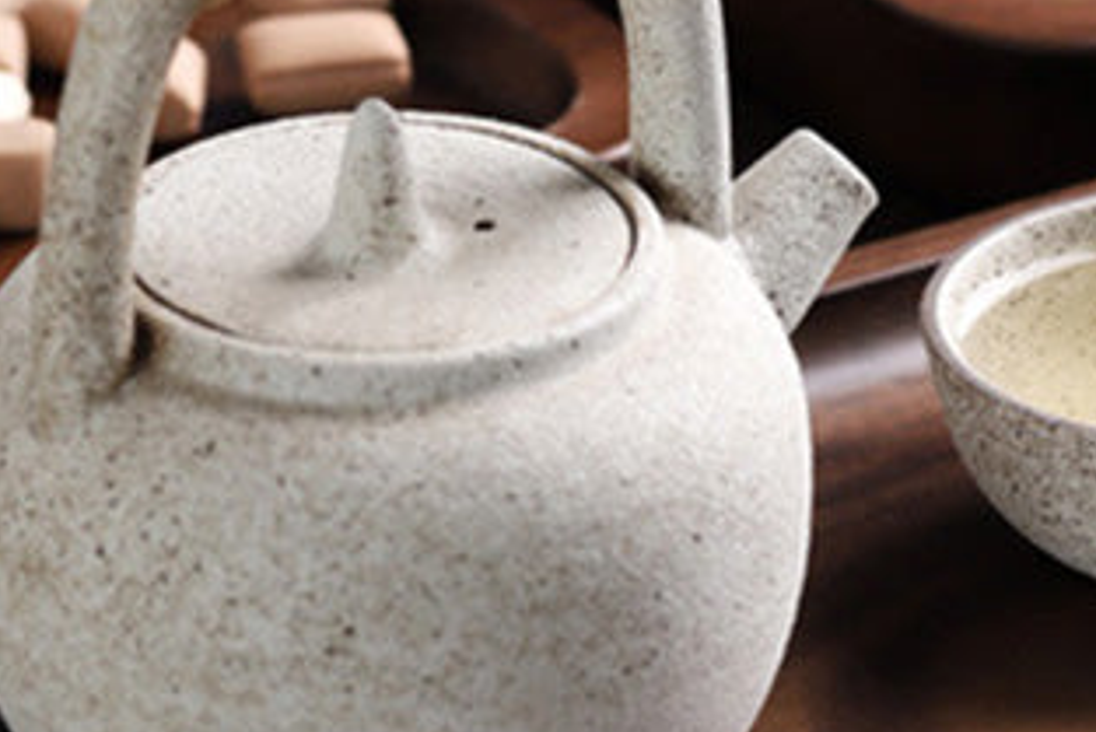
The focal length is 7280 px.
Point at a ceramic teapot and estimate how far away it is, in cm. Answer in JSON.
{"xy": [397, 397], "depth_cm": 82.9}
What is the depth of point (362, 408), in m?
0.829
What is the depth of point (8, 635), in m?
0.844
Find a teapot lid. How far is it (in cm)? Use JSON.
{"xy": [383, 232], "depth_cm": 84.1}
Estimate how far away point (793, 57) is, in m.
1.037
